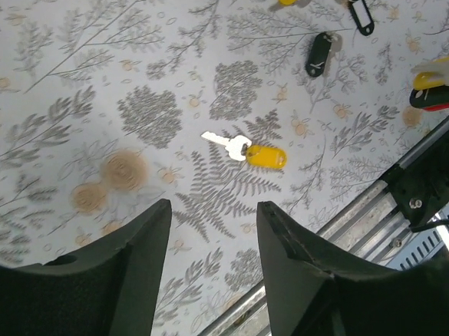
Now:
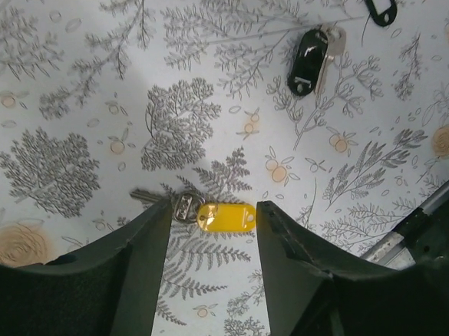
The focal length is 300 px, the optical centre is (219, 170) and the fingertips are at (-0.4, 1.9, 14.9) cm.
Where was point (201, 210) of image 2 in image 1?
[249, 149]
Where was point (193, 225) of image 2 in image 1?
[243, 160]
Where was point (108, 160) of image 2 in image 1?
[188, 110]
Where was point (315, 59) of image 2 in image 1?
[324, 52]
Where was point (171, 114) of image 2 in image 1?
[230, 83]
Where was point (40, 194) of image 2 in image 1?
[141, 131]
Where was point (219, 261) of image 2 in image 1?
[259, 190]
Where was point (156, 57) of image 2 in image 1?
[222, 45]
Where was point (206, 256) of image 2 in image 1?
[250, 185]
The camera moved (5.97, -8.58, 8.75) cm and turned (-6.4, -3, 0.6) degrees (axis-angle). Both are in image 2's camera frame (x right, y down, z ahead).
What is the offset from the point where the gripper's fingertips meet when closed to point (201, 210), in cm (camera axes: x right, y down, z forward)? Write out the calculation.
In image 1: (249, 149)
Lens distortion: small
With the camera's turn undone = (249, 149) rotated by (6.4, 3, -0.6) degrees = (265, 114)
Shift in y = 114 - 210 = -96 px
Pixels from centre = 114 - 170 = -56 px
Depth = (focal length * move down - pixels from centre * move ahead) / shift = (300 * (-8.58) - (-56) * 8.75) / (-96) = (-2574 - (-490)) / (-96) = -2084 / (-96) = 21.7 cm
Right of the camera = (x - centre x) * depth / focal length = (201 - 219) * 21.7 / 300 = -1.3 cm
Down from the camera = (y - centre y) * depth / focal length = (210 - 170) * 21.7 / 300 = 2.9 cm
From the fingertips = (right, down, depth) - fingertips = (-1.3, 2.9, 21.7) - (-0.4, 1.9, 14.9) = (-0.9, 1.0, 6.8) cm
Is that point where the fingertips would close? no
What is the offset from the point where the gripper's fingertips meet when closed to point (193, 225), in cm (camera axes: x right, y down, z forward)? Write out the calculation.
In image 1: (243, 160)
Lens distortion: small
With the camera's turn undone = (243, 160) rotated by (6.4, 3, -0.6) degrees = (259, 126)
Shift in y = 126 - 225 = -99 px
Pixels from centre = 126 - 170 = -44 px
Depth = (focal length * move down - pixels from centre * move ahead) / shift = (300 * (-8.58) - (-44) * 8.75) / (-99) = (-2574 - (-385)) / (-99) = -2189 / (-99) = 22.1 cm
Right of the camera = (x - centre x) * depth / focal length = (193 - 219) * 22.1 / 300 = -1.9 cm
Down from the camera = (y - centre y) * depth / focal length = (225 - 170) * 22.1 / 300 = 4.1 cm
From the fingertips = (right, down, depth) - fingertips = (-1.9, 4.1, 22.1) - (-0.4, 1.9, 14.9) = (-1.5, 2.2, 7.2) cm
Is that point where the fingertips would close? no
